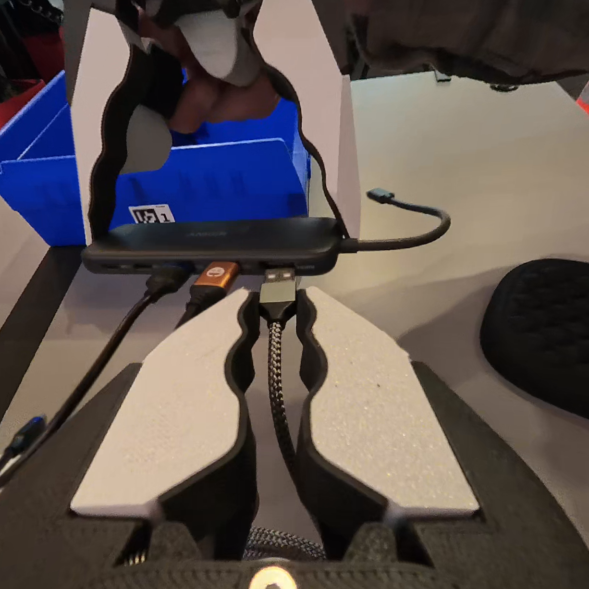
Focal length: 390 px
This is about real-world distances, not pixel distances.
<question>Please compute the straight-line distance between pixel <27, 345> and pixel <289, 388>.</question>
<answer>~23.5 cm</answer>
<question>How far does pixel <289, 388> lie from the point of view of this shot?</question>
<answer>~27.6 cm</answer>
<question>What's the camera's distance to pixel <27, 345>?</question>
<answer>~32.2 cm</answer>
<question>Taking depth into account, what's the distance between pixel <125, 462> and pixel <10, 86>?</question>
<answer>~289.7 cm</answer>
<question>Estimate the camera's range to pixel <224, 549>.</question>
<answer>~20.7 cm</answer>
<question>I need to know which of pixel <10, 86> and pixel <187, 61> is farther from the camera.</question>
<answer>pixel <10, 86></answer>
<question>Judging from the image, how far is pixel <187, 61> from pixel <548, 438>?</question>
<answer>~30.0 cm</answer>
<question>what is distance of pixel <125, 462> to the camera</question>
<answer>~6.6 cm</answer>
